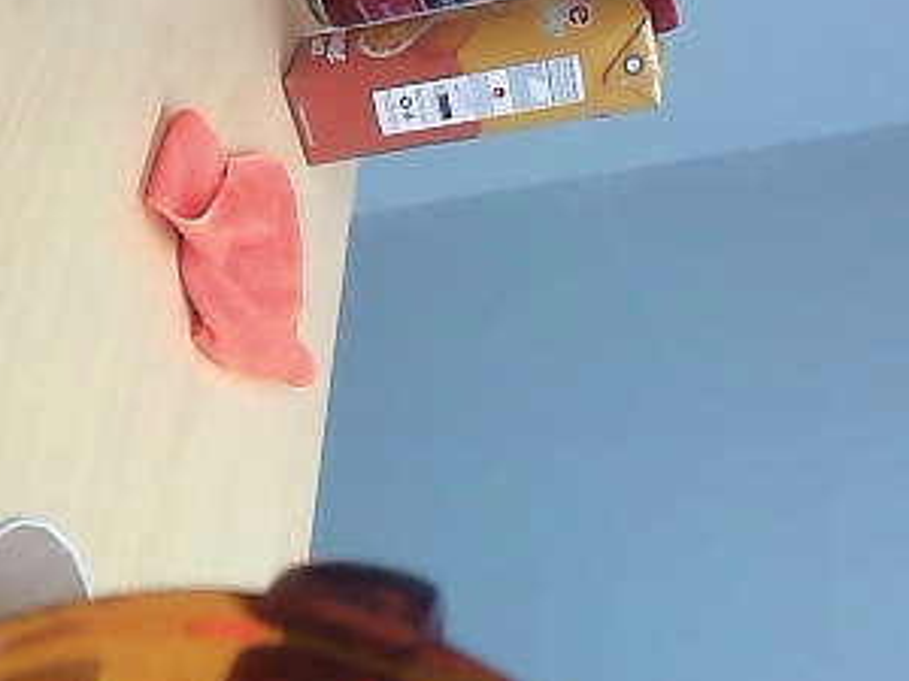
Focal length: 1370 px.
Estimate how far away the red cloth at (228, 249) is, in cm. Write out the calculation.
Real size ≈ 12.9 cm
Endpoints: (210, 127), (247, 370)
Size in pixels = √((247 − 210)² + (370 − 127)²) = 246 px
Depth = focal length × real size / size in pixels = 1370 × 12.9 / 246 = 71.8 cm
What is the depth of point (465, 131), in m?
0.88
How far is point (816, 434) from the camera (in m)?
2.00
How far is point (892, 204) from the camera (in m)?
2.25
